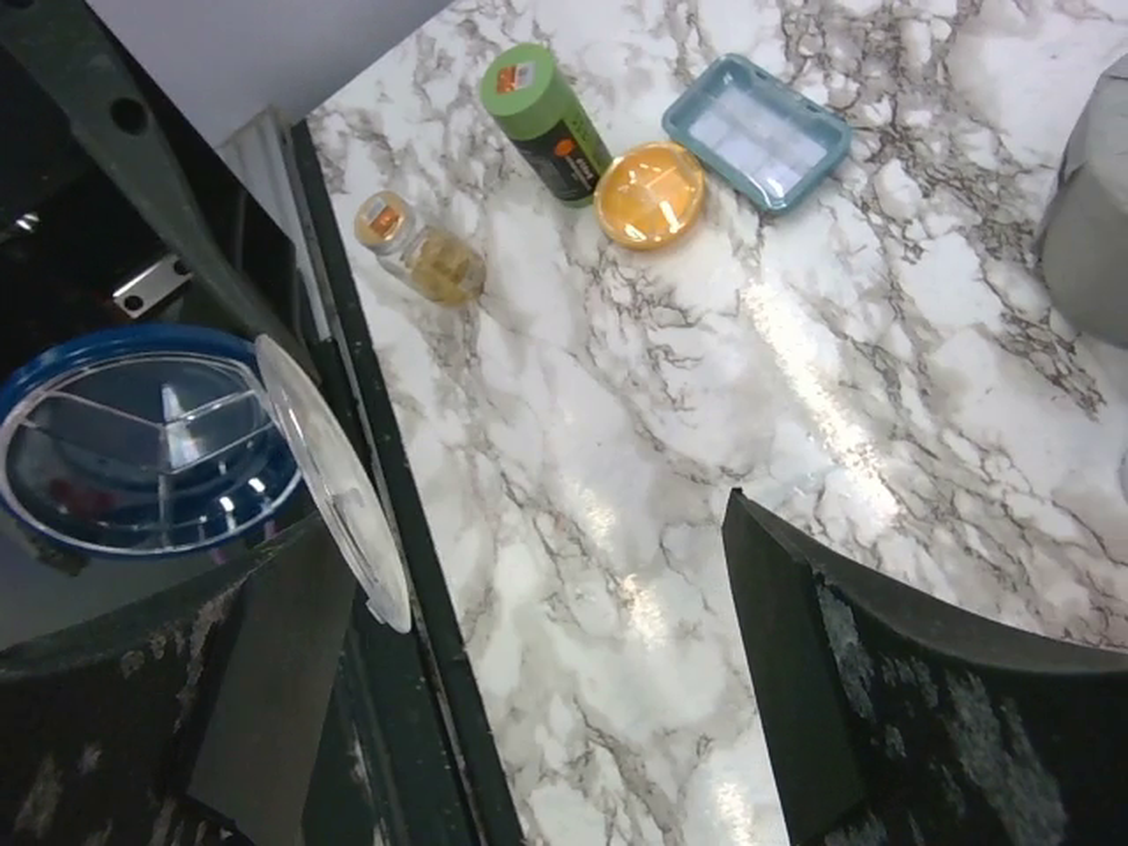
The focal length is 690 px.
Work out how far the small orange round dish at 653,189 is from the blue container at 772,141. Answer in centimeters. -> 8.1 cm
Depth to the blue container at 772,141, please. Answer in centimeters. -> 43.8 cm
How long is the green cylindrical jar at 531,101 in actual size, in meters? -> 0.105 m
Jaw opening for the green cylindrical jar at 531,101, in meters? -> 0.047 m
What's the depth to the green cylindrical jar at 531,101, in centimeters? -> 39.9 cm
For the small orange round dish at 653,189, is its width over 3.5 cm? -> yes
